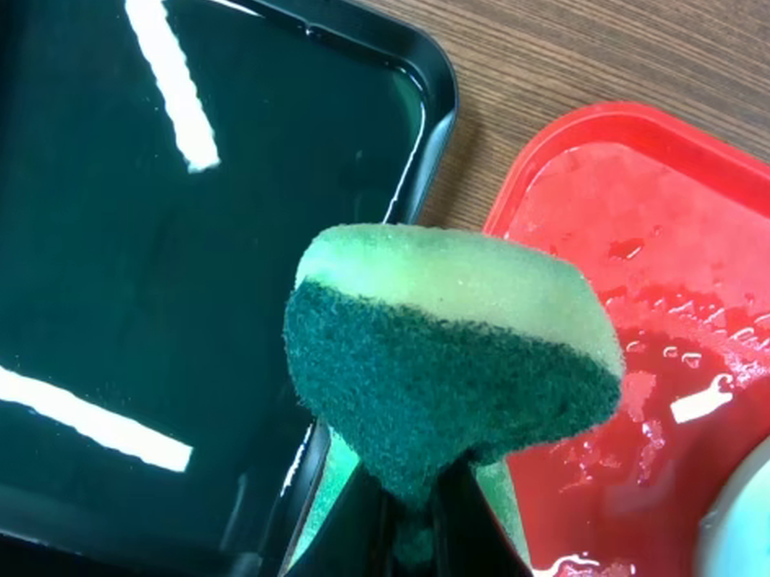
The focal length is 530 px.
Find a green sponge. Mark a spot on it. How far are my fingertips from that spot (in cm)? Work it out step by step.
Where the fingertips would meet: pixel (410, 472), depth ≈ 9.5 cm
Green sponge: pixel (455, 364), depth ≈ 7.4 cm
Ahead = object depth - fingertip depth = 7.4 - 9.5 = -2.1 cm
Right of the fingertips ≈ 0.7 cm
Down from the fingertips ≈ -2.3 cm
Distance = √(ahead² + right² + down²) = √((-2.1)² + 0.7² + (-2.3)²) = 3.2 cm
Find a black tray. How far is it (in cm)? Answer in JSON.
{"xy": [93, 261], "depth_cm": 22.1}
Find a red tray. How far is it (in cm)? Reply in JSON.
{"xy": [767, 294], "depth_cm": 24.5}
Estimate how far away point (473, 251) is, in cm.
8.4
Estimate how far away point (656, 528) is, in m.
0.27
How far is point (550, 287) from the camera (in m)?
0.08
